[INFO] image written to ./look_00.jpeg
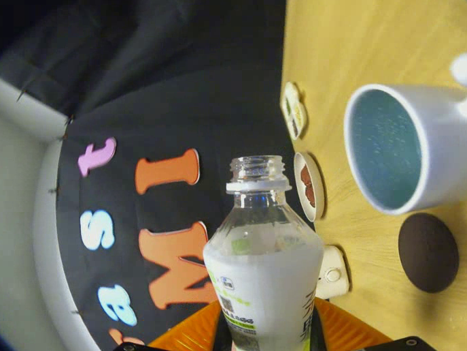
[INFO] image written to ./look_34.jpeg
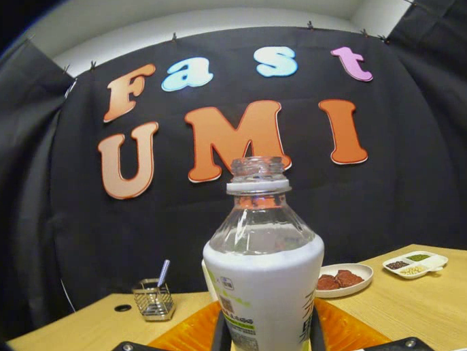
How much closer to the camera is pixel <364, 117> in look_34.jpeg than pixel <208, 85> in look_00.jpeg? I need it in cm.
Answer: 23.0 cm
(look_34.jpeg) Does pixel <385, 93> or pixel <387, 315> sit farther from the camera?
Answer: pixel <385, 93>
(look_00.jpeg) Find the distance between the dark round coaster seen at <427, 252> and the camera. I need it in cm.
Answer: 13.0 cm
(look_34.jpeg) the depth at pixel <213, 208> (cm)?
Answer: 64.9 cm
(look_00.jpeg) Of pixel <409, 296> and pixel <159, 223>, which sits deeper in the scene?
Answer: pixel <159, 223>
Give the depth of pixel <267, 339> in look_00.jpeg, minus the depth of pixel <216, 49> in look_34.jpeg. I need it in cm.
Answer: -76.4 cm
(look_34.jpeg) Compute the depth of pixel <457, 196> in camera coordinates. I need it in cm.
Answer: 59.2 cm
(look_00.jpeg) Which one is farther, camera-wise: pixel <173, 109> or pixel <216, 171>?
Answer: pixel <173, 109>
